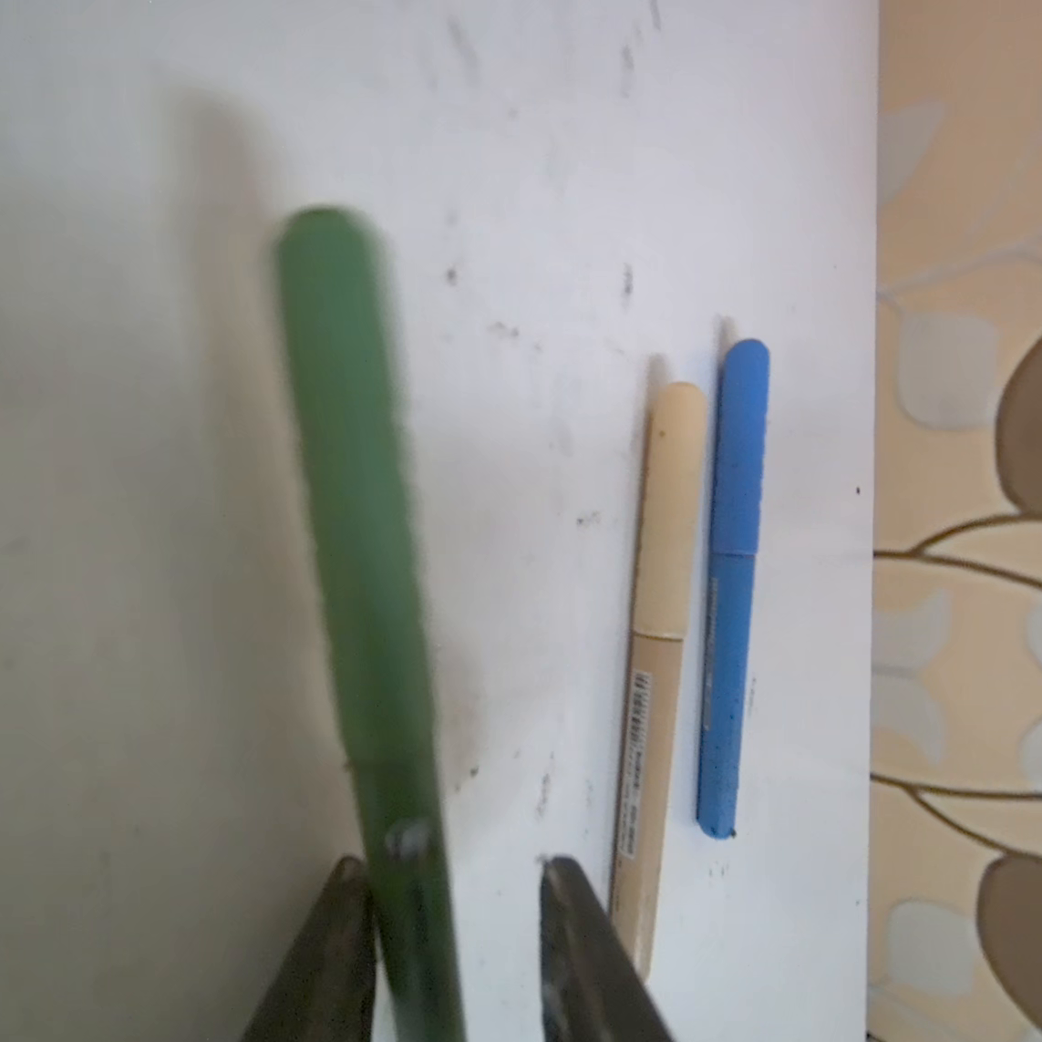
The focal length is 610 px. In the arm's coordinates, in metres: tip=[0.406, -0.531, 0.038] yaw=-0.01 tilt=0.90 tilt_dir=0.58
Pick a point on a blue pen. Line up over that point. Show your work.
Blue pen: at (744, 393)
Going straight down, the gripper lands at: (403, 871)
Gap right in the image ≈ 0.113 m
Gap up in the image ≈ 0.090 m
Image right, in the arm's axes = (cos(yaw), sin(yaw)) = (cos(-0.01), sin(-0.01)) = (1.000, -0.010)
Image up, in the arm's axes = (-sin(yaw), cos(yaw)) = (0.010, 1.000)
Move = gap right * image right + gap up * image up = 0.113 * (1.000, -0.010) + 0.090 * (0.010, 1.000) = (0.114, 0.089) m
New position = tip + move = (0.406, -0.531) + (0.114, 0.089) = (0.520, -0.442) m
Distance to move = sqrt(0.114^2 + 0.089^2) = 0.145 m
Already lined up (within 0.02 m)? 0.145 >= 0.02, so no
